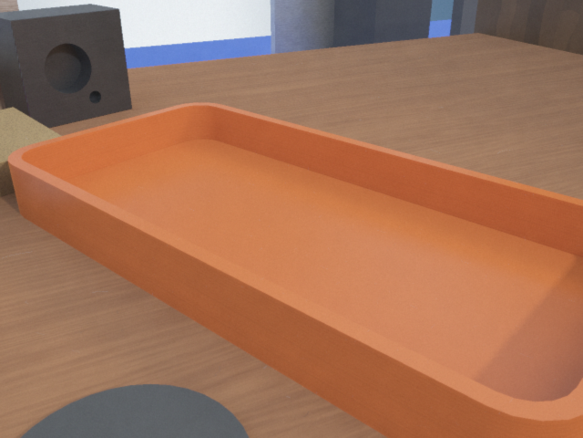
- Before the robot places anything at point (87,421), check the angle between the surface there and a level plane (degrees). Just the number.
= 0
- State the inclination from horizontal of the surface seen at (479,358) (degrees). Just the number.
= 0
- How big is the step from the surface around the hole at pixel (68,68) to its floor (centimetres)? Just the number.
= 2.3
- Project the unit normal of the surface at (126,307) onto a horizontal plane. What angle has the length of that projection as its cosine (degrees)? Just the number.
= 90
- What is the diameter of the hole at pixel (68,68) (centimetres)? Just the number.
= 4.9
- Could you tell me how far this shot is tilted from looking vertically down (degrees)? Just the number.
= 63
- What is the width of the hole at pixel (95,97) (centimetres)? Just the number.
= 1.3
